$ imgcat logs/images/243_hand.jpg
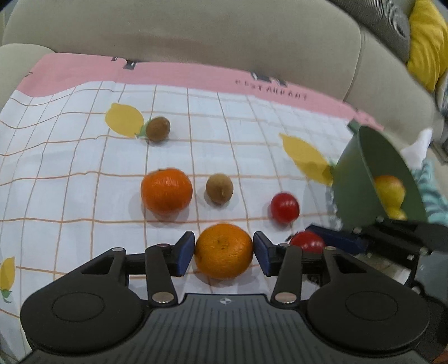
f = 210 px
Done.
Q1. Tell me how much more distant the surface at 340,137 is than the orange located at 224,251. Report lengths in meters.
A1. About 0.216 metres

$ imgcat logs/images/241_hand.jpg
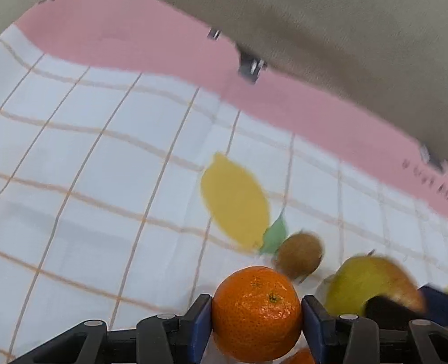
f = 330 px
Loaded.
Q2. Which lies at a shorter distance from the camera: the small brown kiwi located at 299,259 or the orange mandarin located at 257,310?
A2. The orange mandarin

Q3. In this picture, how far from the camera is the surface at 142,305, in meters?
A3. About 0.158 metres

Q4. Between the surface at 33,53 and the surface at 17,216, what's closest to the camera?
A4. The surface at 17,216

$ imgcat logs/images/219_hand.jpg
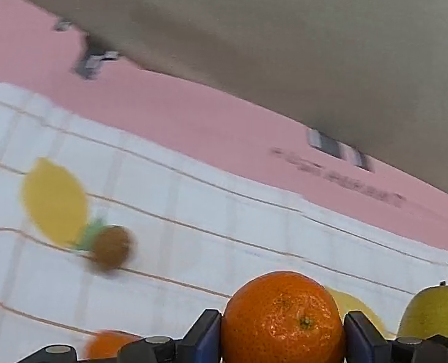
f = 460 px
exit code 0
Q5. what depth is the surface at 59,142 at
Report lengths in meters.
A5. About 0.322 metres

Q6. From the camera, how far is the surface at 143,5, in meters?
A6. About 0.429 metres

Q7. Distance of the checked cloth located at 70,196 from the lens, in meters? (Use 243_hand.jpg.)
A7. About 0.158 metres

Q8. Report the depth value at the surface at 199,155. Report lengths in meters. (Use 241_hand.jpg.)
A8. About 0.224 metres

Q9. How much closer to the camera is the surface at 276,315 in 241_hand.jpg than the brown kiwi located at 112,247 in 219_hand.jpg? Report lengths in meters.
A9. 0.149 metres

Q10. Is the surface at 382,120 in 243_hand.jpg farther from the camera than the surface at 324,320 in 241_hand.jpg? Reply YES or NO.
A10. YES

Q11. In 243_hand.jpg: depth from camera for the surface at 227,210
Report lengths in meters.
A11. About 0.199 metres

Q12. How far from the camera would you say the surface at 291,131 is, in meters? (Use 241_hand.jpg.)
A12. About 0.273 metres

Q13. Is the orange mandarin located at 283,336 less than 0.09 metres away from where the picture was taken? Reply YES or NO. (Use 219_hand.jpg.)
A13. NO

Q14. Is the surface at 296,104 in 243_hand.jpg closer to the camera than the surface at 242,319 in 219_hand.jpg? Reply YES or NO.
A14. NO

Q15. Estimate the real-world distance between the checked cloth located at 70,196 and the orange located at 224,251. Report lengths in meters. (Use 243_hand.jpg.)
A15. About 0.152 metres

